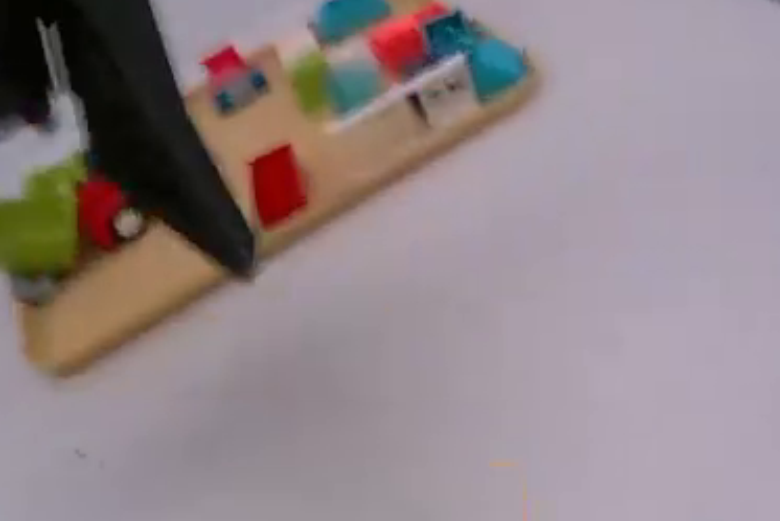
I'm about to grab the block located at [279, 183]. How wide is it, in centimetres? Answer in a sentence.

The block located at [279, 183] is approximately 3.4 cm in width.

Looking at this photo, what's the depth of the block located at [279, 183], in centimetres? Answer in a sentence.

The block located at [279, 183] lies at roughly 51.1 cm from the camera.

